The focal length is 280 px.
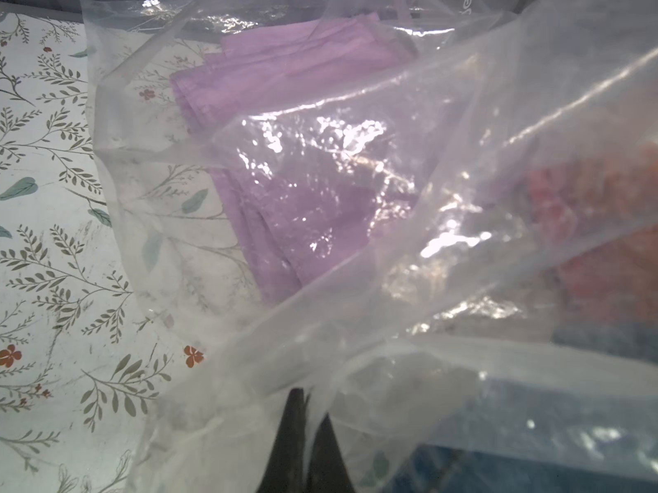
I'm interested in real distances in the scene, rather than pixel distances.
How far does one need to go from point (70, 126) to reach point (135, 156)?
0.244 ft

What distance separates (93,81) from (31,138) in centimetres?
8.3

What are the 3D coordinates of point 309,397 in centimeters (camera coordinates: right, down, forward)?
(-0.6, 4.5, 8.8)

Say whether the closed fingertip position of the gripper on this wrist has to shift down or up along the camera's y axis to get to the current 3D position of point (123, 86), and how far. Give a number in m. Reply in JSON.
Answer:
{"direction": "up", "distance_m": 0.211}

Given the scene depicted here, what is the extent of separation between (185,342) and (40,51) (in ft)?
1.135

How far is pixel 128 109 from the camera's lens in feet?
0.871

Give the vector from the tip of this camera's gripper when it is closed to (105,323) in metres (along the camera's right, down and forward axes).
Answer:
(-0.162, 0.005, 0.101)

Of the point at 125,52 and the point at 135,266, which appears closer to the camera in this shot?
the point at 135,266

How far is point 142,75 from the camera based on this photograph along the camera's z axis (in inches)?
11.17

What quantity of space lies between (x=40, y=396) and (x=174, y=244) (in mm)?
131

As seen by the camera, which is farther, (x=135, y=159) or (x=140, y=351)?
(x=135, y=159)

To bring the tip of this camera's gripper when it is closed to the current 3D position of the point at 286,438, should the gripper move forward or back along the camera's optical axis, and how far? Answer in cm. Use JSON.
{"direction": "back", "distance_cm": 2.5}

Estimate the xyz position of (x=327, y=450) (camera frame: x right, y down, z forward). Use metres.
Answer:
(-0.001, 0.047, 0.068)

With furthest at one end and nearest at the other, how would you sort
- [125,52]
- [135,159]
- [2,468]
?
[125,52]
[135,159]
[2,468]

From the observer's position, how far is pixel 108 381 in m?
0.184

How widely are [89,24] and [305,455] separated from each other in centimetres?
46.3

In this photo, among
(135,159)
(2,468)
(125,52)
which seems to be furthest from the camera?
(125,52)

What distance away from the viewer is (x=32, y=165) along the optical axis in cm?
22.6

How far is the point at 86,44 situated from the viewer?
28.6cm

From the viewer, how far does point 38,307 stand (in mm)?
190

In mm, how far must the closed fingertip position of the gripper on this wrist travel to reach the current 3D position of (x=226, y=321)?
139

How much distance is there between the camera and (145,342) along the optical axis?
19.7cm

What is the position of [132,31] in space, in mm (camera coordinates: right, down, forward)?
(-233, -239, 304)

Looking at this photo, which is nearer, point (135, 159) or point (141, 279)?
point (141, 279)

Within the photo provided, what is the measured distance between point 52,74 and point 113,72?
0.059 meters

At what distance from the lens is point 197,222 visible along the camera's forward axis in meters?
0.237

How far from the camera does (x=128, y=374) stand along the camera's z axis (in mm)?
188
